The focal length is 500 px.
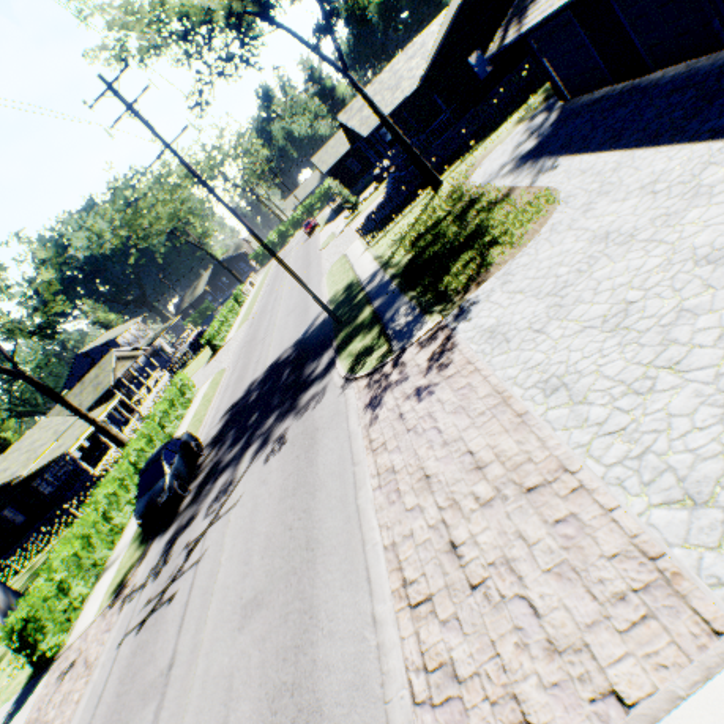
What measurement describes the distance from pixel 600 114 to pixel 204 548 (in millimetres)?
18191

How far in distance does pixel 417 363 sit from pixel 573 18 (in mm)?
13572

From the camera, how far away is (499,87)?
31.9 meters

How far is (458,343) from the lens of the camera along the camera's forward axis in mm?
11843

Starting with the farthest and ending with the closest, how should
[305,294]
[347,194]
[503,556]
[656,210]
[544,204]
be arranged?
[347,194] → [305,294] → [544,204] → [656,210] → [503,556]

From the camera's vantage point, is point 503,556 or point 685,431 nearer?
point 685,431

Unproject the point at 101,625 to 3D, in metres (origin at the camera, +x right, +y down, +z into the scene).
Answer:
(-7.83, 7.90, 15.14)

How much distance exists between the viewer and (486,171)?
72.8ft

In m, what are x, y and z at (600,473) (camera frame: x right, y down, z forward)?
(2.96, 1.39, 6.35)

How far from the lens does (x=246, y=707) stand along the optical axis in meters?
7.88

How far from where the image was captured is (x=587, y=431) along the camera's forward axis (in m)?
7.01

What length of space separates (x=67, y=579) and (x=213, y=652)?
1138 centimetres

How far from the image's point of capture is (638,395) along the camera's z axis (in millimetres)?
6834

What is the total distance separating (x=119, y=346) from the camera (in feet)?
224

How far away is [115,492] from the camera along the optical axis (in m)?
23.1

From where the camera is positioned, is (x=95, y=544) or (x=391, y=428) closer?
(x=391, y=428)

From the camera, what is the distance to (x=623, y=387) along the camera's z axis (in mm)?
7121

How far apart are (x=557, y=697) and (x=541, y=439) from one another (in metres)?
3.48

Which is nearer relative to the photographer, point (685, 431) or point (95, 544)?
point (685, 431)

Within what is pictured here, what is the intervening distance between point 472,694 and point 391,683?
1.24m

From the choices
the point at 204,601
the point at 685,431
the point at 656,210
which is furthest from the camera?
the point at 204,601

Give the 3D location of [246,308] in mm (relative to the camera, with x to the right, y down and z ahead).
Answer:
(-12790, -5948, 55512)

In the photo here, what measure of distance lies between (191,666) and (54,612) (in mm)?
9669
